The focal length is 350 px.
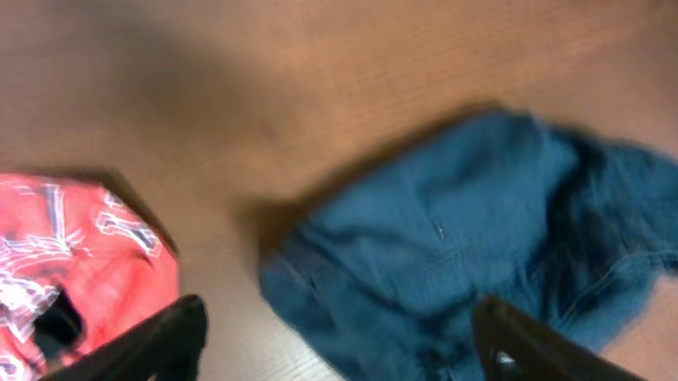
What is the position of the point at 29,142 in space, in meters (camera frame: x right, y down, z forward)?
(-0.258, -0.040, 0.281)

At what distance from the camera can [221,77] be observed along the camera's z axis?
1.030 feet

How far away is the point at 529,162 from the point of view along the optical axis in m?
0.290

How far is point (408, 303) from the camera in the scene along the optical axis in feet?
0.872

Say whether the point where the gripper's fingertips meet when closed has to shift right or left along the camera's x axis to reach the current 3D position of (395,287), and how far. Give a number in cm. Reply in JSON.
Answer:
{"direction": "right", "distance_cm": 4.3}

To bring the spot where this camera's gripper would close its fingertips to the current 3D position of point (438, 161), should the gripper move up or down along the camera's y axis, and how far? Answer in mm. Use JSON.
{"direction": "up", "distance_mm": 59}

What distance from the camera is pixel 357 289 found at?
0.786ft

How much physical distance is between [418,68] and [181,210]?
264 millimetres

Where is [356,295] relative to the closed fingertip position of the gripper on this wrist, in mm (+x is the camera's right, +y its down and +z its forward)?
(11, 38, 138)

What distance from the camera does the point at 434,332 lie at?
247mm

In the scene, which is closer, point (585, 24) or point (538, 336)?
point (538, 336)

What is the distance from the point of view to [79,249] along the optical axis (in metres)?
0.245

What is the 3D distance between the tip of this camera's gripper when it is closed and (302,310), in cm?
15.7

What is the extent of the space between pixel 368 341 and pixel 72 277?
21.4 cm

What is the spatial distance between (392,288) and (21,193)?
28.4cm

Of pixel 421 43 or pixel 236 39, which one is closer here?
pixel 236 39

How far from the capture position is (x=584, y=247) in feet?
0.902

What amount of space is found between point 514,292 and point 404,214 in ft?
0.372

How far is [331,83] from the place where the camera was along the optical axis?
1.086 feet

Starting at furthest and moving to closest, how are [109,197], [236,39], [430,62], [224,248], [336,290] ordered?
[430,62] > [236,39] > [224,248] > [109,197] > [336,290]

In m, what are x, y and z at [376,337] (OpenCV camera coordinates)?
(0.023, 0.096, 0.224)

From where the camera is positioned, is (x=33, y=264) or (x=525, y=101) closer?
(x=33, y=264)

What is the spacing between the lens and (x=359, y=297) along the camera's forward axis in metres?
0.234

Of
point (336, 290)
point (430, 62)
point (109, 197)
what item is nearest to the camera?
point (336, 290)

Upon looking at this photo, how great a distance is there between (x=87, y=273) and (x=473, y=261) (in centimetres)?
29.8

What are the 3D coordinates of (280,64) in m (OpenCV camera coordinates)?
(-0.058, -0.120, 0.325)

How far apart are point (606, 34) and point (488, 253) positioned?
0.314 meters
